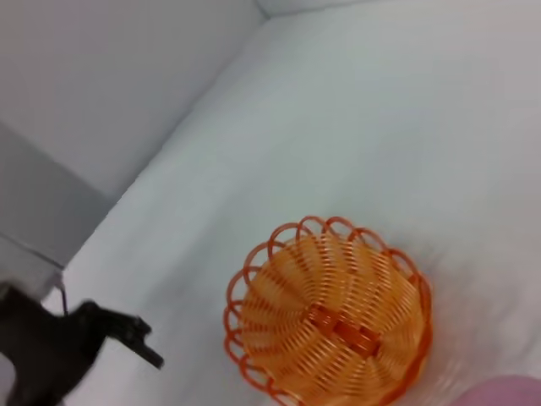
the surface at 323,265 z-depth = 38.2 centimeters.
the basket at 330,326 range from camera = 35.5 centimeters.
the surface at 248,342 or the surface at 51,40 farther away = The surface at 51,40.
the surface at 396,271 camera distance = 31.0 centimeters.
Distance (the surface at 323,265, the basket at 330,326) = 4.8 centimeters.
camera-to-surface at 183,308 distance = 50.5 centimeters.
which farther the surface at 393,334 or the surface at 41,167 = The surface at 41,167.
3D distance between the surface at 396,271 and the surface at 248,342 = 12.4 centimeters.
